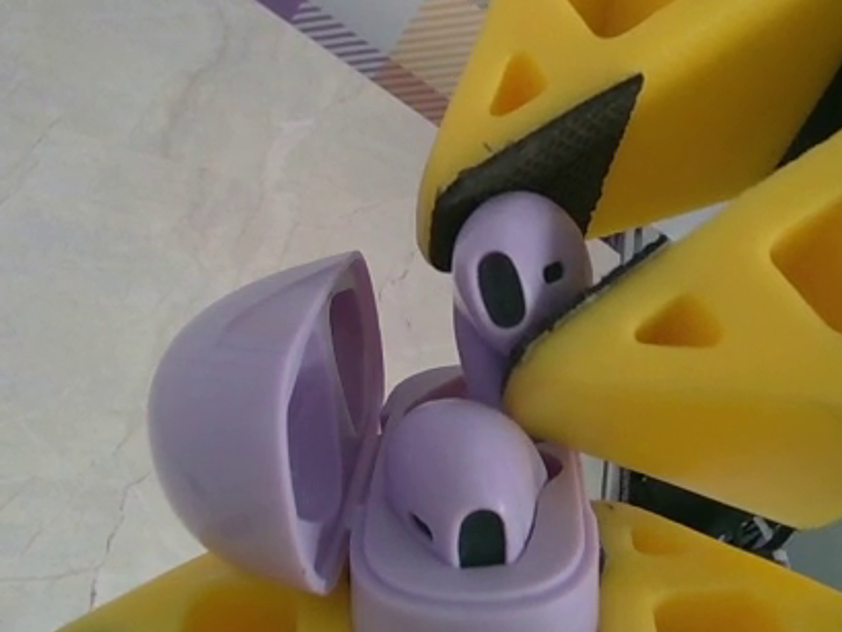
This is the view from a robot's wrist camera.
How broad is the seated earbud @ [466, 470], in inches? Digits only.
0.6
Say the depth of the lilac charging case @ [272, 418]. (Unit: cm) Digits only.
5.7
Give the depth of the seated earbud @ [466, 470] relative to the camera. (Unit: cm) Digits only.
6.1
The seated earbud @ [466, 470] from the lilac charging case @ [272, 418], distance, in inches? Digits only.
0.6
